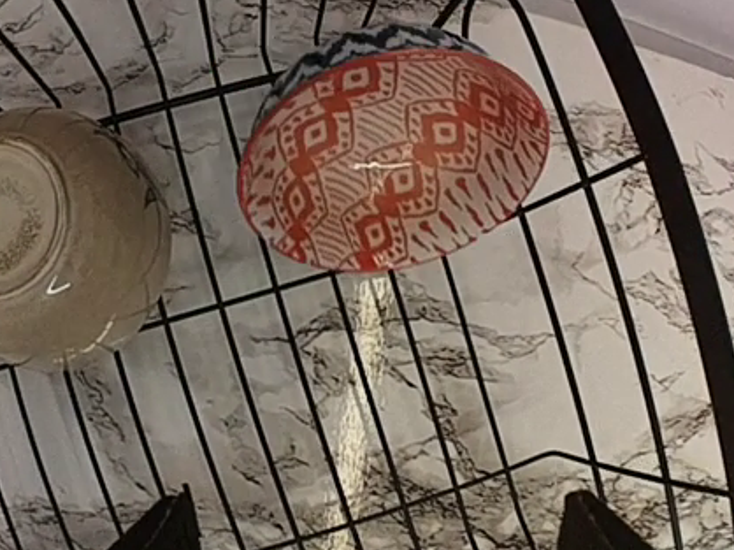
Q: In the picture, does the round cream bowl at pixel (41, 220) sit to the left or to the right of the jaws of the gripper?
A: Left
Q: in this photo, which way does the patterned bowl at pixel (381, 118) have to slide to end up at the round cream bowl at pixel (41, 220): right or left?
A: Left
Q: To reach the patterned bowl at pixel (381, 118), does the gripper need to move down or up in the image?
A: Up
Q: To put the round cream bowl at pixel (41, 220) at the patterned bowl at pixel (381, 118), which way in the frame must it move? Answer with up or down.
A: Up
